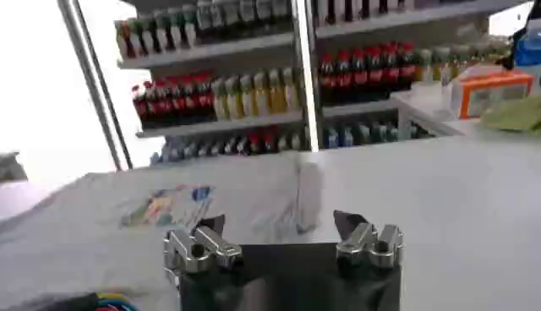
Input: Compare the spot at (x=342, y=185) with the spot at (x=43, y=65): which one is closer to the camera?
Output: spot at (x=342, y=185)
Input: Does the spot at (x=368, y=123) fall at a range of less than 310 cm from the camera?
Output: yep
Input: Distance of the spot at (x=356, y=106) from the lens (cm)? Number only.
Output: 122
